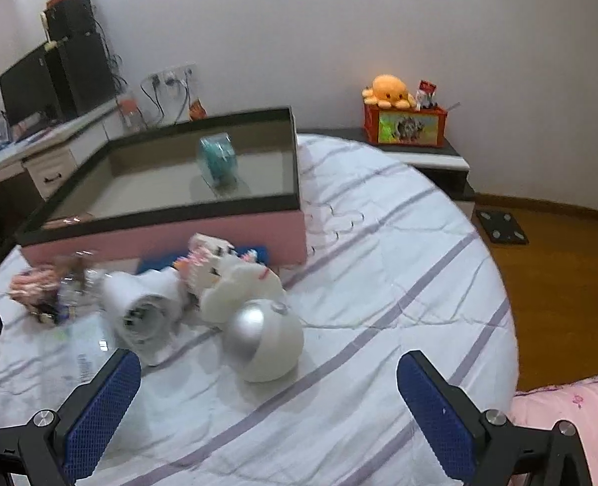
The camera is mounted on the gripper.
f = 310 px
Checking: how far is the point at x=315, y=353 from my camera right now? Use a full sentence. The picture puts the point at x=315, y=353 at a depth of 17.2 centimetres.
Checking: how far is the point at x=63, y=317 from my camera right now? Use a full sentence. The picture puts the point at x=63, y=317 at a depth of 17.9 centimetres.
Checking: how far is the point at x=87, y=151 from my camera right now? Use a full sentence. The picture puts the point at x=87, y=151 at a depth of 98.5 centimetres.
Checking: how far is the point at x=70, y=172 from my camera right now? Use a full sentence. The picture puts the point at x=70, y=172 at a depth of 93.6 centimetres.
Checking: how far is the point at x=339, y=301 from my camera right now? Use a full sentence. The picture puts the point at x=339, y=301 at a depth of 20.2 centimetres.
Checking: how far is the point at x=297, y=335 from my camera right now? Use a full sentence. The picture puts the point at x=297, y=335 at a depth of 15.2 centimetres.
